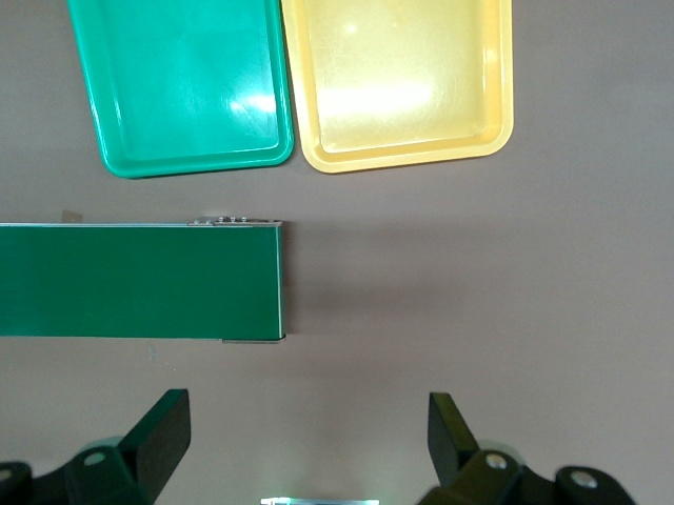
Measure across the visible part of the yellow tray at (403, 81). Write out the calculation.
Physical size ≈ 26.8 cm
Opposite edges: (294, 86), (512, 86)
Size in the image = 512 - 294 = 218 px
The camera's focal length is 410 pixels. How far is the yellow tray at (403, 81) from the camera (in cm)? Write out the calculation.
Depth = focal length × physical size / size in the image = 410 × 26.8 / 218 = 50.4 cm
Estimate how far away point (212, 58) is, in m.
0.516
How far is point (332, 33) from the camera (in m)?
0.505
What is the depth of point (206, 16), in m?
0.504
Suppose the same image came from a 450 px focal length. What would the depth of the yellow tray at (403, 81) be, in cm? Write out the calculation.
Depth = focal length × physical size / size in the image = 450 × 26.8 / 218 = 55.3 cm
